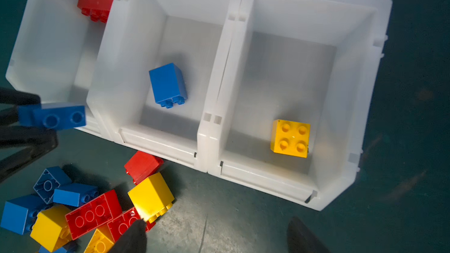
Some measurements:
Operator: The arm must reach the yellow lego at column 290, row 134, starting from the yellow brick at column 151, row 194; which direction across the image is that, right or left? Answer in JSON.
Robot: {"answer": "right"}
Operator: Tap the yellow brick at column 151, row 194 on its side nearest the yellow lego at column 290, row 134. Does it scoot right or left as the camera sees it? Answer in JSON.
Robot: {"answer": "left"}
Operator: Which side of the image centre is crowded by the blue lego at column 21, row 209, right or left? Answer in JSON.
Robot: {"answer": "left"}
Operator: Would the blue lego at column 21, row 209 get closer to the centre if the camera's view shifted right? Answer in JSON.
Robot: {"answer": "no"}
